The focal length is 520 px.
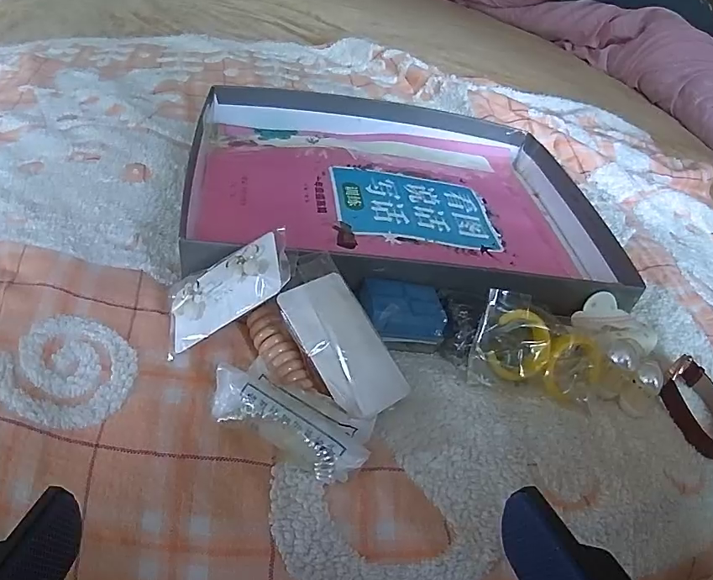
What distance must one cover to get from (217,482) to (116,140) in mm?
313

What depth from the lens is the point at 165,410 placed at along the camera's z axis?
0.700ft

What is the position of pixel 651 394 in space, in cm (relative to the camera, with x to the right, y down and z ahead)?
(17.6, 5.5, 26.6)

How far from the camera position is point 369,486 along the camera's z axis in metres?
0.212

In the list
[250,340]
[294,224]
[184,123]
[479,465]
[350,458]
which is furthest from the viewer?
[184,123]

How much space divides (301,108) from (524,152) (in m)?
0.220

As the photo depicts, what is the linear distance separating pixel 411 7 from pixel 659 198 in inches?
35.91

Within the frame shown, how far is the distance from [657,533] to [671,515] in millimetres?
16

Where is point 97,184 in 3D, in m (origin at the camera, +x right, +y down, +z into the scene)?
(-0.183, -0.081, 0.336)

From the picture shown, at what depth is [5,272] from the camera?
248 mm

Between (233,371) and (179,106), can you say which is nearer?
(233,371)

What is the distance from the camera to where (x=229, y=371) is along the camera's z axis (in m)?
0.209

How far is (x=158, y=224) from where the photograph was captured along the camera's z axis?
0.319 m

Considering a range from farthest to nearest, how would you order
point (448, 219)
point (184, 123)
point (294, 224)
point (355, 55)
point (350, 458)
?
1. point (355, 55)
2. point (184, 123)
3. point (448, 219)
4. point (294, 224)
5. point (350, 458)

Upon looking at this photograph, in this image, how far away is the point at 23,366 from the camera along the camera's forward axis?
20.7 cm

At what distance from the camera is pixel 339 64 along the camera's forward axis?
0.634 metres

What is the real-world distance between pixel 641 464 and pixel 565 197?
9.93 inches

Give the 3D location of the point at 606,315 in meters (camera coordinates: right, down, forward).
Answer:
(0.165, 0.012, 0.312)

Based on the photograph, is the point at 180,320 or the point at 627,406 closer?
the point at 180,320

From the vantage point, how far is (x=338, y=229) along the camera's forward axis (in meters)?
0.344

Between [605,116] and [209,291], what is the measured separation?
0.737 metres

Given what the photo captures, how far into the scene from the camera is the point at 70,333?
229 millimetres

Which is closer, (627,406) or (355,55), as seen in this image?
(627,406)
